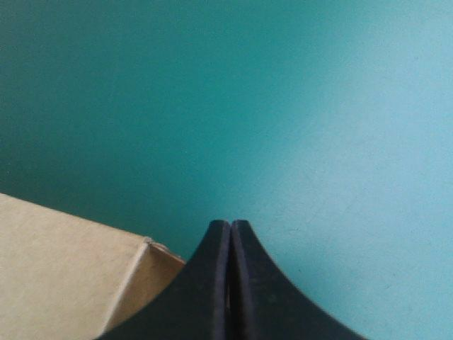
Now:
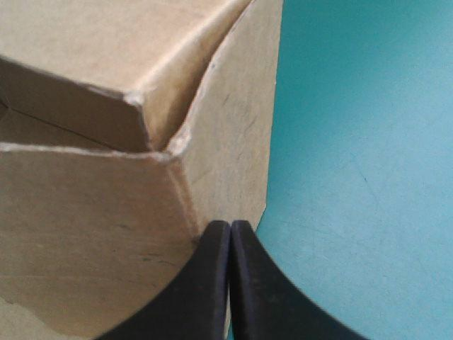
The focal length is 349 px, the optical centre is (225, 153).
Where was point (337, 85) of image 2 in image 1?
[272, 180]
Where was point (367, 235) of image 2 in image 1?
hidden
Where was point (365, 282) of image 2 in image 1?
out of view
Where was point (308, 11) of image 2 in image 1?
[237, 107]
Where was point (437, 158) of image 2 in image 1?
[363, 243]
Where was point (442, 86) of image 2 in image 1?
[360, 170]
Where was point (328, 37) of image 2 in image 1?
[258, 132]
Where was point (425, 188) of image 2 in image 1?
[356, 273]
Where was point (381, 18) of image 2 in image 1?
[301, 105]
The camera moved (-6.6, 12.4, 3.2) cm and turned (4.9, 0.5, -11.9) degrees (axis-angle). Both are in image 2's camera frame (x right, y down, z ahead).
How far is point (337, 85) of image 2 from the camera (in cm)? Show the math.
In image 1: (272, 180)
Lens distortion: small
With the camera's turn undone = (272, 180) rotated by (-4.9, -0.5, 11.9) degrees = (260, 219)
Disparity in y = 219 - 85 = 134 px
Pixels from centre = 219 - 153 = 66 px
Depth = (focal length * move down - pixels from centre * move ahead) / disparity = (349 * 12.4 - 66 * 3.2) / 134 = (4327.6 - 211.2) / 134 = 4116.4 / 134 = 30.7 cm
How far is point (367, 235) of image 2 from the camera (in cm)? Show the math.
In image 1: hidden, so can't triangulate
Estimated depth: about 25.5 cm
